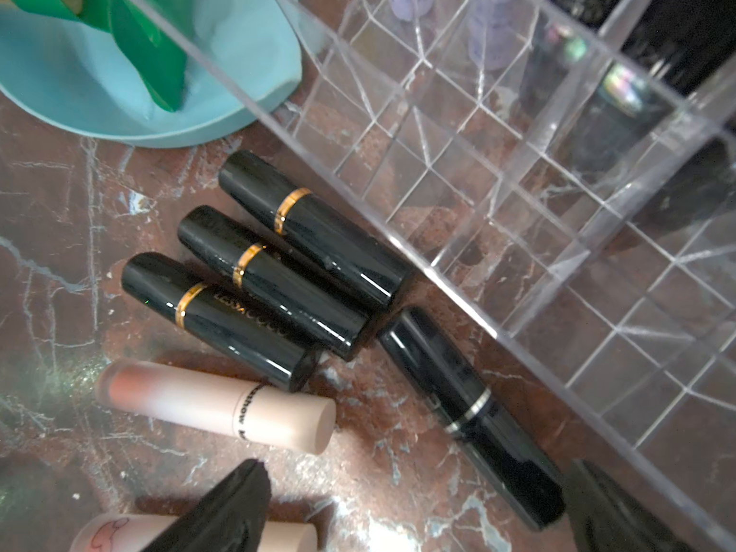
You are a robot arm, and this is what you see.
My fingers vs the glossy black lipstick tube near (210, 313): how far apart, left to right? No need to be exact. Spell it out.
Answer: left by seven centimetres
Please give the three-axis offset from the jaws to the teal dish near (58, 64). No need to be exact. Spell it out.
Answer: left by sixteen centimetres, then up by eleven centimetres, then forward by eleven centimetres
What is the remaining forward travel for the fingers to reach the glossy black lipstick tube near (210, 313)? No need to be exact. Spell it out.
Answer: four centimetres
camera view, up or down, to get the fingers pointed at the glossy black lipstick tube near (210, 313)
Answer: up
